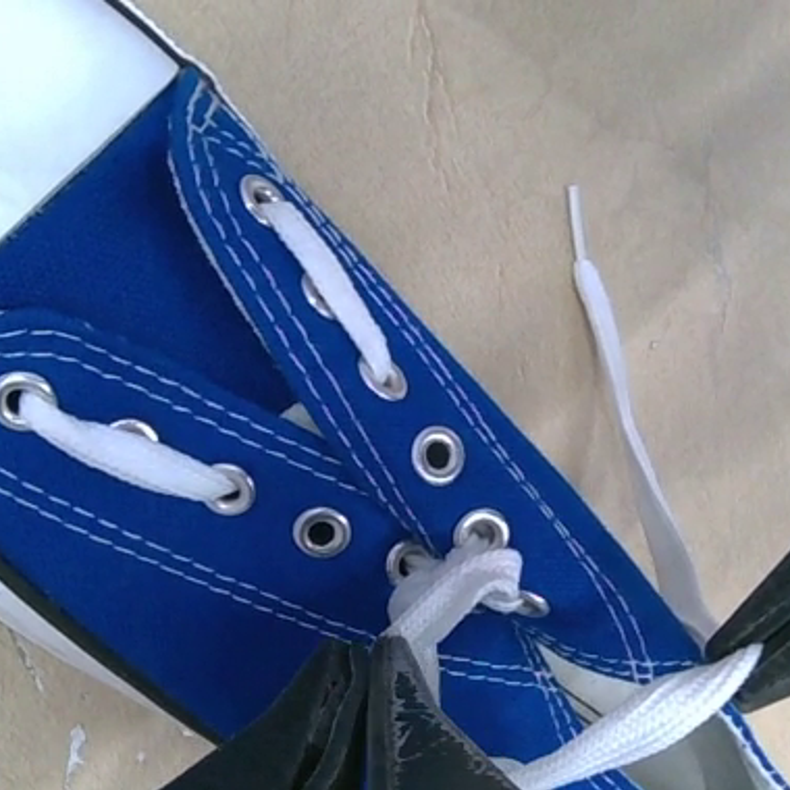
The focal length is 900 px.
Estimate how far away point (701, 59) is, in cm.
24.5
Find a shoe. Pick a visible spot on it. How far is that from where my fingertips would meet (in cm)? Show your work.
Where the fingertips would meet: at (367, 659), depth ≈ 14.8 cm
Shoe: at (92, 362), depth ≈ 13.4 cm
Forward = object depth − fingertip depth = 13.4 − 14.8 = -1.4 cm
Right of the fingertips ≈ -4.1 cm
Down from the fingertips ≈ -4.7 cm
Straight-line distance = √(forward² + right² + down²) = √((-1.4)² + (-4.1)² + (-4.7)²) = 6.4 cm
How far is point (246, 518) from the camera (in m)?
0.149
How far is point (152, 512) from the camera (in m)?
0.145
